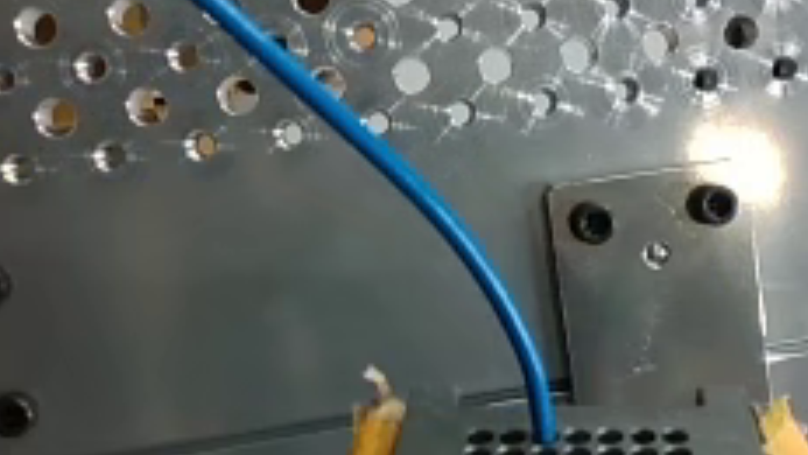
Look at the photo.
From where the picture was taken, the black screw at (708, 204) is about 25.2 centimetres away.
